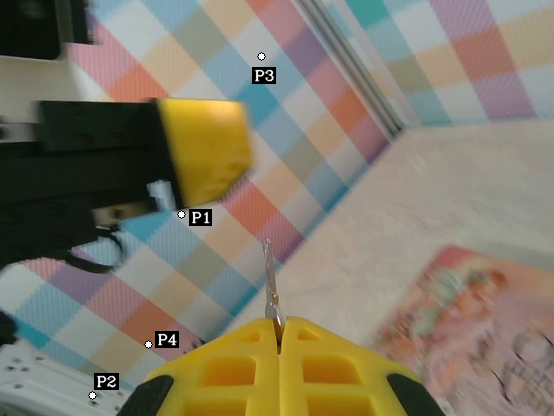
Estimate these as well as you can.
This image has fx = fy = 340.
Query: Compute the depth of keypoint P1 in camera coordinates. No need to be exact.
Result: Roughly 75 cm.
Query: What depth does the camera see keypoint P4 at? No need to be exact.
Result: Depth: 77 cm.
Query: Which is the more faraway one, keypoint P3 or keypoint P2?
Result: It's keypoint P3.
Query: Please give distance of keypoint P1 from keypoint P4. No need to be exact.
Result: Around 31 cm, point to point.
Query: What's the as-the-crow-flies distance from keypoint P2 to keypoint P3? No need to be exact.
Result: 70 cm
